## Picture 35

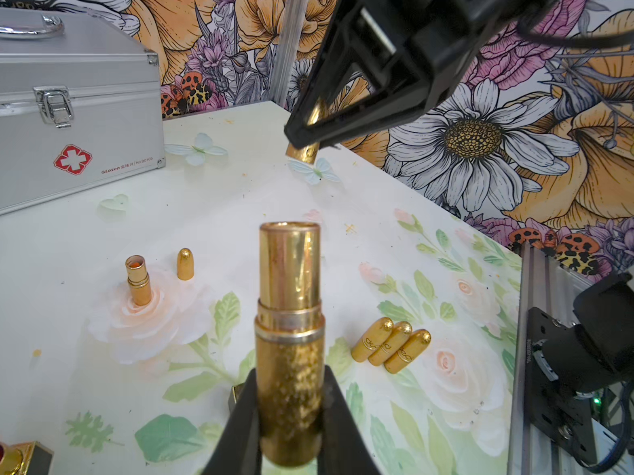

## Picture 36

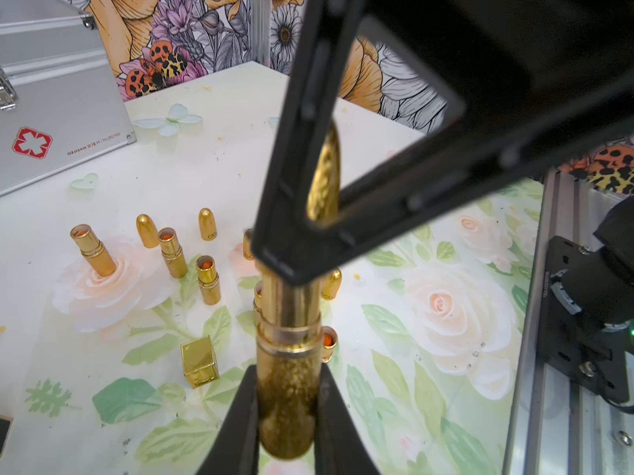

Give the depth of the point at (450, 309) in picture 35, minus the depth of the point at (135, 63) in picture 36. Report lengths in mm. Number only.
-73

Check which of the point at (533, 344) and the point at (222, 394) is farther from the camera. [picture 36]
point at (533, 344)

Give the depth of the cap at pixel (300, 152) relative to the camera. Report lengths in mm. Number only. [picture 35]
179

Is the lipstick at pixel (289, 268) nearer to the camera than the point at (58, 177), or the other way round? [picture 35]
lipstick at pixel (289, 268)

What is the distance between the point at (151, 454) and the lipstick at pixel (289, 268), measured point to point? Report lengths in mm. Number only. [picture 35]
247

